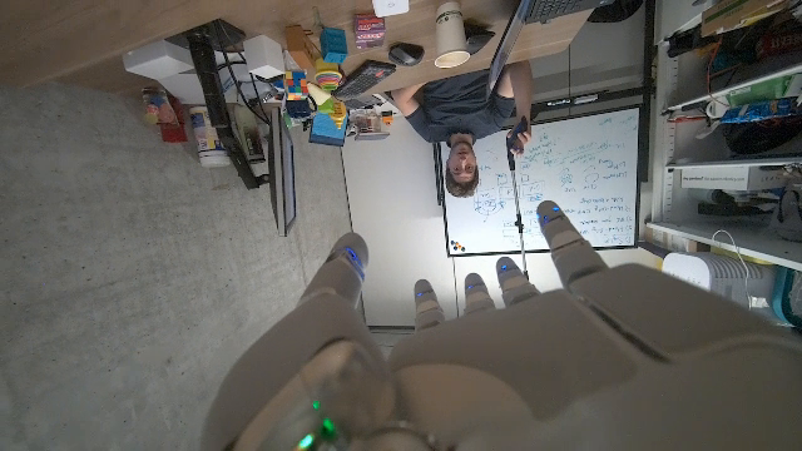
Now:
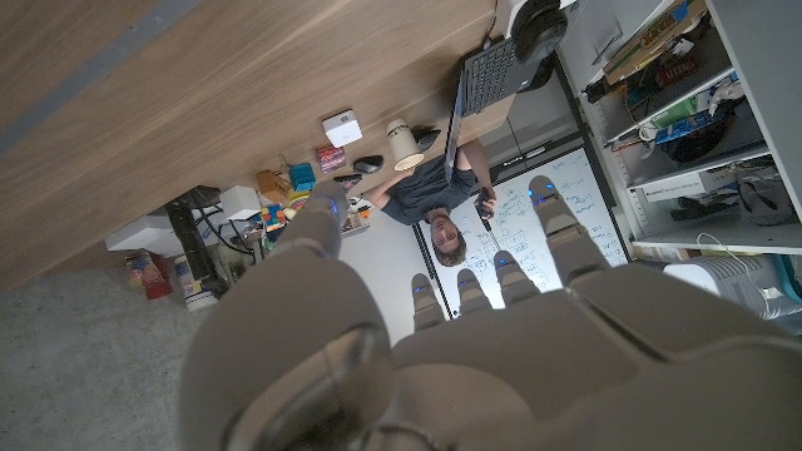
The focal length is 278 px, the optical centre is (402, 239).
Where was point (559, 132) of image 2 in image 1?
[620, 83]
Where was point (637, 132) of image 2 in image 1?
[705, 105]
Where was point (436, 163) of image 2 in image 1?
[477, 78]
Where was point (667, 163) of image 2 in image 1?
[721, 149]
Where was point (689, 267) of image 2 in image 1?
[692, 259]
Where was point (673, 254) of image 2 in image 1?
[682, 245]
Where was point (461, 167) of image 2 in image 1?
[502, 92]
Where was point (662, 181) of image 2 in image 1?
[706, 167]
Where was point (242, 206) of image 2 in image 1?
[266, 61]
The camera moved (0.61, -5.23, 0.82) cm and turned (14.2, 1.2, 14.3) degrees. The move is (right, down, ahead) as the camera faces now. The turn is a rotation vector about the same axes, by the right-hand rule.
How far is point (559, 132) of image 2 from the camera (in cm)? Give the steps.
Match in image 1: (620, 83)
Lens distortion: small, but non-square pixels can throw off triangulation
Depth ≈ 197.6 cm
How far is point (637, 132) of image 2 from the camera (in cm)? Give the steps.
Match in image 1: (705, 105)
Lens distortion: small, but non-square pixels can throw off triangulation
Depth ≈ 158.8 cm
